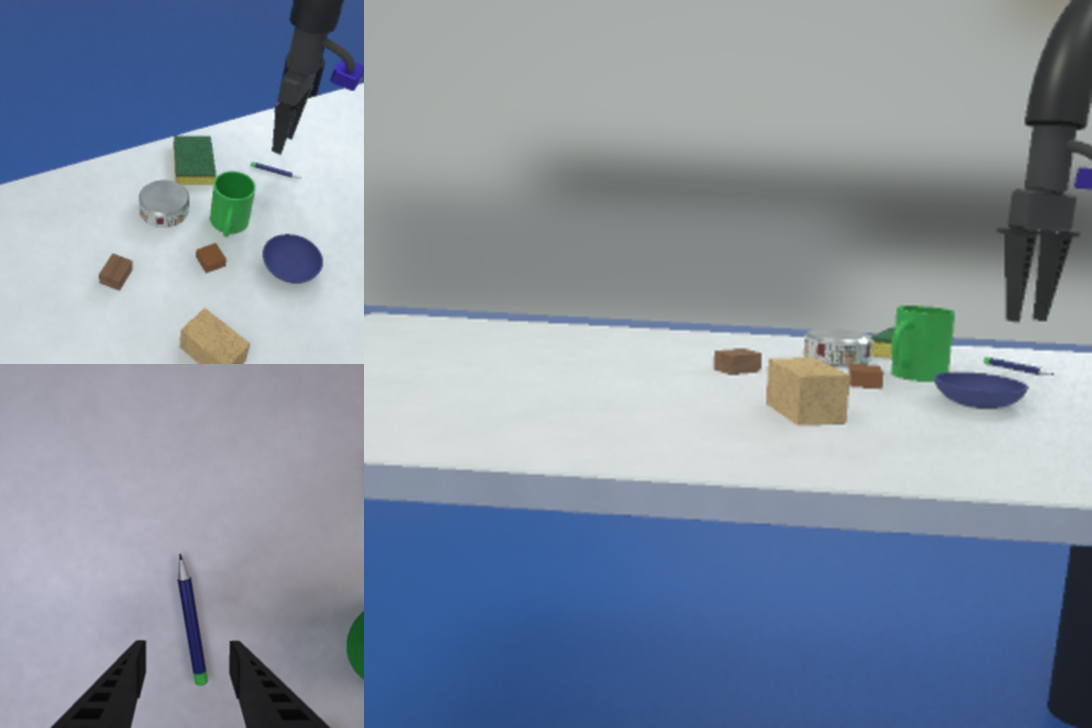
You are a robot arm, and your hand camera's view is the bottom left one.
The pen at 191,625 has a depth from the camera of 21.7cm.
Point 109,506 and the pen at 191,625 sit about 10.2cm from each other.
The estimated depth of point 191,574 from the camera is 22.4cm.
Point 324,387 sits 21.2cm from the camera.
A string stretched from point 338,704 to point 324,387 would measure 23.2cm.
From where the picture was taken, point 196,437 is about 21.5cm away.
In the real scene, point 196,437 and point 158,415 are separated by 3.0cm, point to point.
